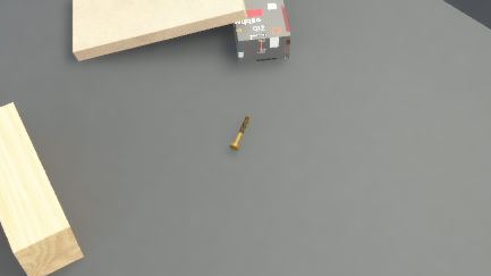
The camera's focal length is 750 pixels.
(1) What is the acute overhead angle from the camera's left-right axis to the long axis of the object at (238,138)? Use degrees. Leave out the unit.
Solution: 69
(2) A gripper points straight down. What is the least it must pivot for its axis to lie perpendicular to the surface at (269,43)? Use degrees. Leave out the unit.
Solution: 89
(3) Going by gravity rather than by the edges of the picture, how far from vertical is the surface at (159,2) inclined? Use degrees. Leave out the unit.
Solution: 78
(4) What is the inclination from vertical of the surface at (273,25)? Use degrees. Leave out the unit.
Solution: 90
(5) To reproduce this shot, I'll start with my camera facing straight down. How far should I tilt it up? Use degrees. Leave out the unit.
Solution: 32
